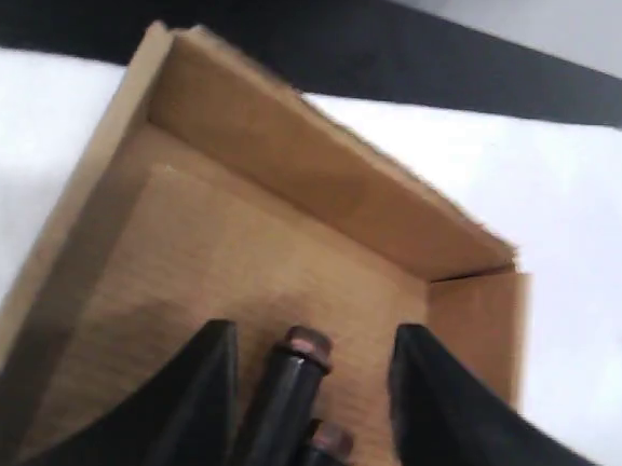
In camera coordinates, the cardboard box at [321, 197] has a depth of 7.3 inches.
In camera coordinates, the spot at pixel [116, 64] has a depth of 6.5 inches.
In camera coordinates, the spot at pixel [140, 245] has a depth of 6.0 inches.
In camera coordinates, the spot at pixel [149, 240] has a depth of 6.1 inches.
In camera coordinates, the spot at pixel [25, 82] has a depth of 5.8 inches.
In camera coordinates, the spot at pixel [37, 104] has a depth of 5.8 inches.
